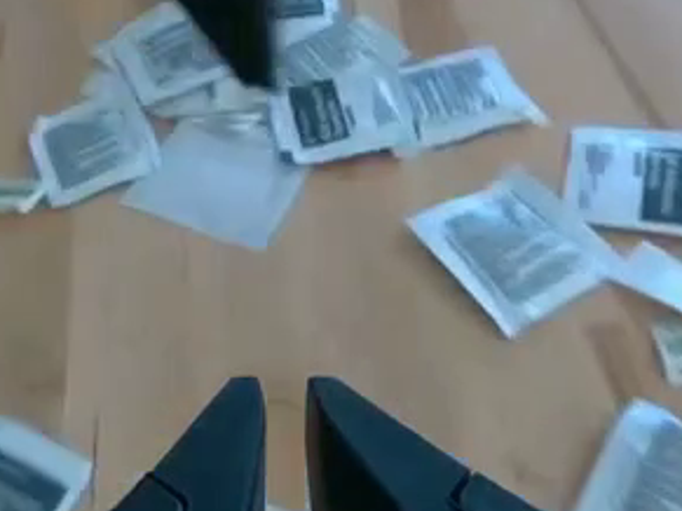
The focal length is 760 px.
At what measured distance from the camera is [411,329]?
26.7 cm

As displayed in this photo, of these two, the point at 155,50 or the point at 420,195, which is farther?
the point at 155,50

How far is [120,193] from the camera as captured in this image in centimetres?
30.8

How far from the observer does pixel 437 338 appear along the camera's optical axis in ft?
0.87

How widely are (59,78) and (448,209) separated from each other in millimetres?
195

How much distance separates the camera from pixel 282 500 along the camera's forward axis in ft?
0.76

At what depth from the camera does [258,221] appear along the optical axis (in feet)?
0.97

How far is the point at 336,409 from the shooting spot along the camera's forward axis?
3.69 inches

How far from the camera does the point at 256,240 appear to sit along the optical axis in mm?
291

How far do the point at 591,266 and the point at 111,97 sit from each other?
21.4 centimetres

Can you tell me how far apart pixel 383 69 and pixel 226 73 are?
70mm

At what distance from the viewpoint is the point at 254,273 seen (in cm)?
28.2

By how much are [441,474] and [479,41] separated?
0.31 metres

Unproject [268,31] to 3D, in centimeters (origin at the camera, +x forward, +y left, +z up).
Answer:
(24.4, 2.4, 7.1)

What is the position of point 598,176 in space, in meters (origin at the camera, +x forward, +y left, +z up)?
(0.303, -0.094, 0.029)

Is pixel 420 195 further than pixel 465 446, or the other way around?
pixel 420 195

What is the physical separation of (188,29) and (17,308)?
0.17 m

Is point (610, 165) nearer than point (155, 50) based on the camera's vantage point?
Yes

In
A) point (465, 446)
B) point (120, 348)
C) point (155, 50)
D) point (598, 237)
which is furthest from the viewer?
point (155, 50)

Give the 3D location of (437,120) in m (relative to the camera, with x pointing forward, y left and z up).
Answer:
(0.323, -0.038, 0.055)

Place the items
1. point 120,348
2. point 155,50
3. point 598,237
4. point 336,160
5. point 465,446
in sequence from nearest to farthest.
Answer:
point 465,446 < point 120,348 < point 598,237 < point 336,160 < point 155,50

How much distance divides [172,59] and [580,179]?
0.608 ft

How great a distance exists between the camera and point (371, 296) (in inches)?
10.83
